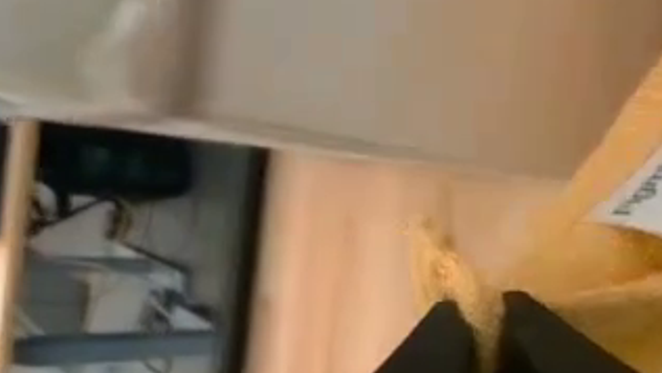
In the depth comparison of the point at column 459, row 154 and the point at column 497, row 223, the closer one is the point at column 459, row 154.
